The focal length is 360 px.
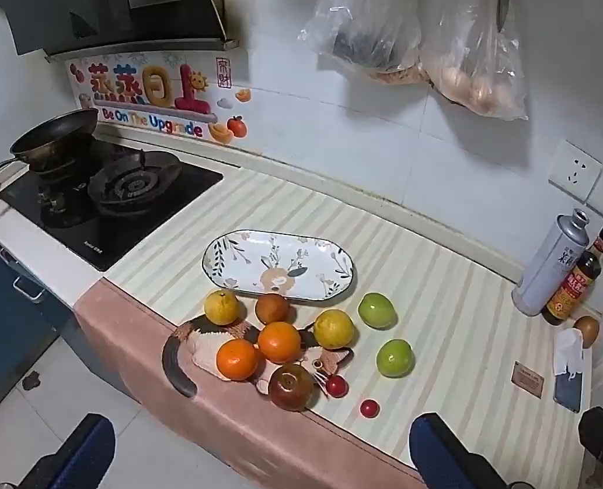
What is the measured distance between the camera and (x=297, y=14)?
62.0cm

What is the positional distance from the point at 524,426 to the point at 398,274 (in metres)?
0.380

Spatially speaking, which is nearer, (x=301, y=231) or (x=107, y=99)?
(x=301, y=231)

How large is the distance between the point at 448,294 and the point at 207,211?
1.817 ft

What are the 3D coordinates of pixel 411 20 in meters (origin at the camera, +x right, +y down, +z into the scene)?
(0.184, -0.372, 0.481)

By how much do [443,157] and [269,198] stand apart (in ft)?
1.339

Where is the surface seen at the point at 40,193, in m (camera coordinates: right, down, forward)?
(-0.725, -0.183, 0.816)

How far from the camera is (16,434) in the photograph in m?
0.980

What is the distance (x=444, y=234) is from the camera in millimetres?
753

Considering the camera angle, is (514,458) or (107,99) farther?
(107,99)

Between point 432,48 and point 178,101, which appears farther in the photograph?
point 178,101

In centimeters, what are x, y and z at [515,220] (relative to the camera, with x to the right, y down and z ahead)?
(44.0, -6.9, 64.6)

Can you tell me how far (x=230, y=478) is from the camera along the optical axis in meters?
1.014

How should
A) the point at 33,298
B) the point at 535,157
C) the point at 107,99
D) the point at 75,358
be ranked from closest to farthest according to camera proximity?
the point at 535,157 < the point at 33,298 < the point at 107,99 < the point at 75,358

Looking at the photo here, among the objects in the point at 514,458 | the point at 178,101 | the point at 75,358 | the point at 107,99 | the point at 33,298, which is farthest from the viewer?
the point at 75,358

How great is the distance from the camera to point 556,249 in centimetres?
54.2

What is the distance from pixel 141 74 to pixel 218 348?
85.7 cm

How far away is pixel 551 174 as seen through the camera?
0.548 meters

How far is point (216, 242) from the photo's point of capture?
27.18 inches

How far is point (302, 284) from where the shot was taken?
64.7cm

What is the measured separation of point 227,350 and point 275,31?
64.1 cm

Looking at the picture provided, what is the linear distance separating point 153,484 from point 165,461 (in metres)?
0.100

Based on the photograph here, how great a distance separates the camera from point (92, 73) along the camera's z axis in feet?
3.300
